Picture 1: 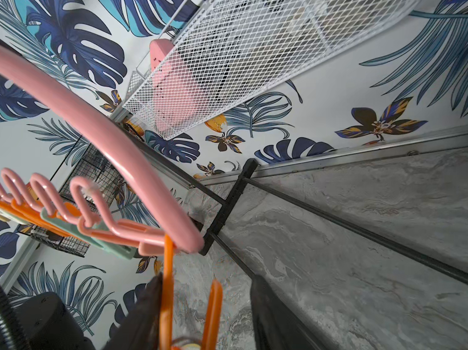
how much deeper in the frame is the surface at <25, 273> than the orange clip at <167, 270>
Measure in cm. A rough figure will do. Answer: Around 41 centimeters deeper.
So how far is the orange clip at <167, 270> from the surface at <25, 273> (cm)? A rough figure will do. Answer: Just about 70 centimeters.
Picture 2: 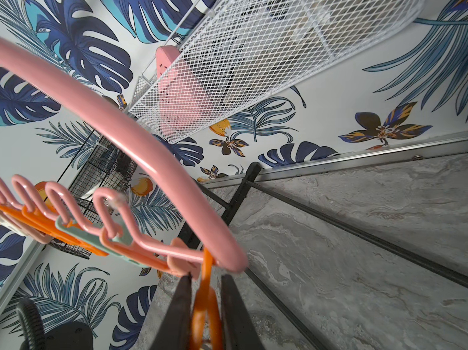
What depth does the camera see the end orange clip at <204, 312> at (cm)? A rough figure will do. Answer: It's roughly 7 centimeters from the lens.
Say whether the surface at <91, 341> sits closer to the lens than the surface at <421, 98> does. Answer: yep
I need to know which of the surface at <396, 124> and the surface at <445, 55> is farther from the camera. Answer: That would be the surface at <396, 124>.
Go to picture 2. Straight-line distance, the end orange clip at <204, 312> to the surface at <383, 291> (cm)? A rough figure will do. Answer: I get 39 centimeters.
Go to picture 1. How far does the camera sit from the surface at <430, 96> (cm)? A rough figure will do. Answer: 38 centimeters from the camera.
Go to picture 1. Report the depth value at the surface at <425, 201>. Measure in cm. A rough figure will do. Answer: It's roughly 37 centimeters from the lens.
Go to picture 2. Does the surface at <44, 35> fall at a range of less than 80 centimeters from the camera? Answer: yep
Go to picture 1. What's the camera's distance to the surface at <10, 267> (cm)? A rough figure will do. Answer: It's about 46 centimeters away.
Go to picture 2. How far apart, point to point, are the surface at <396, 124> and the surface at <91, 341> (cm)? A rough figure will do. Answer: Best guess: 58 centimeters.
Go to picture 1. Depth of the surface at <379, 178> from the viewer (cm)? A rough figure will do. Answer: It's about 43 centimeters away.
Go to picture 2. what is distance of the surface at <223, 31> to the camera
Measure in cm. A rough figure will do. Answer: About 29 centimeters.
